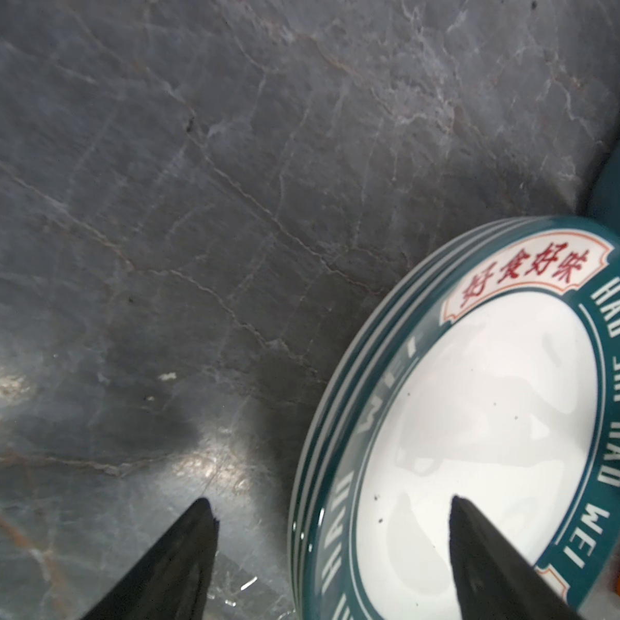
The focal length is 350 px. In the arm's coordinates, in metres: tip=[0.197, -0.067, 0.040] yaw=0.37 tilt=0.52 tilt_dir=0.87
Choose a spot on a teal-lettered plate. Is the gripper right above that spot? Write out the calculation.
Teal-lettered plate: at (500, 407)
Going straight down, the gripper lands at: (325, 506)
Error right in the image: about 0.091 m
Error up in the image: about 0.000 m
Image right, in the arm's axes = (cos(yaw), sin(yaw)) = (cos(0.37), sin(0.37)) = (0.932, 0.362)
Image up, in the arm's axes = (-sin(yaw), cos(yaw)) = (-0.362, 0.932)
Move = error right * image right + error up * image up = 0.091 * (0.932, 0.362) + 0.000 * (-0.362, 0.932) = (0.085, 0.033) m
New position = tip + move = (0.197, -0.067) + (0.085, 0.033) = (0.282, -0.034) m
Distance to move = sqrt(0.085^2 + 0.033^2) = 0.091 m
Lined up (within 0.02 m)? 0.091 >= 0.02, so no
